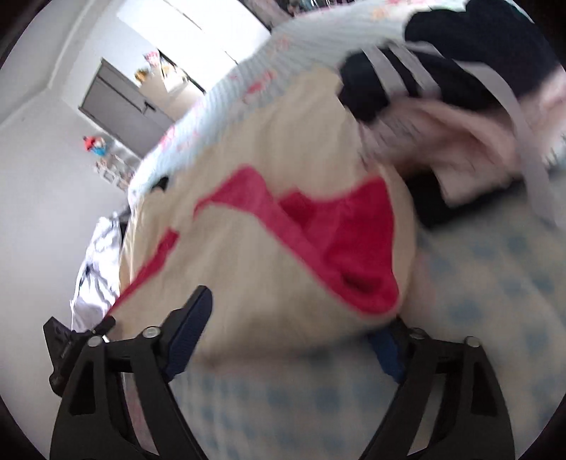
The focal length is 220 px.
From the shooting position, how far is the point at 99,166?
199.4 cm

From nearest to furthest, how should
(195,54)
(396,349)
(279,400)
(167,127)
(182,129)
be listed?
1. (396,349)
2. (279,400)
3. (182,129)
4. (195,54)
5. (167,127)

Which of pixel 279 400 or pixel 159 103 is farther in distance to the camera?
pixel 159 103

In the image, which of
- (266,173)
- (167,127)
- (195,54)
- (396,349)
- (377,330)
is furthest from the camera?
(167,127)

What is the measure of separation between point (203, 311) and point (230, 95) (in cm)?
81.8

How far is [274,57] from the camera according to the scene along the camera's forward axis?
0.593 metres

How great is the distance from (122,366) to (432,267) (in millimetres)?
161

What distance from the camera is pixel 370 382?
0.091m

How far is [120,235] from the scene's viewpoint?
0.400 metres

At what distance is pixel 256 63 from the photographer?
0.676 m

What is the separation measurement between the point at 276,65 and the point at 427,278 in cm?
71.0

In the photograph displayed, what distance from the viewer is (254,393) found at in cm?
12.8

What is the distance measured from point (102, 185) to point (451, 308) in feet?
9.804

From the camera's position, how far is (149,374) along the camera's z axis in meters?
0.046

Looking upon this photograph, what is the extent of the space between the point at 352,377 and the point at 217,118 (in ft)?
2.400

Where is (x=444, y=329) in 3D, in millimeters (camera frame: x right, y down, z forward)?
(90, 55, 83)

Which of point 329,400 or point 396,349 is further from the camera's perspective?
point 329,400

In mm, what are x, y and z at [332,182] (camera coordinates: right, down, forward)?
(48, -41, 189)

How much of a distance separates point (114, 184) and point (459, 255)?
295.4cm

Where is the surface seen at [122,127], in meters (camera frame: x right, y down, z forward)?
(-2.165, -1.389, 2.140)

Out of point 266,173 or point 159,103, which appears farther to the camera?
point 159,103

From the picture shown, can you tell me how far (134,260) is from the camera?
348 mm

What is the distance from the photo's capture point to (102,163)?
2036 millimetres
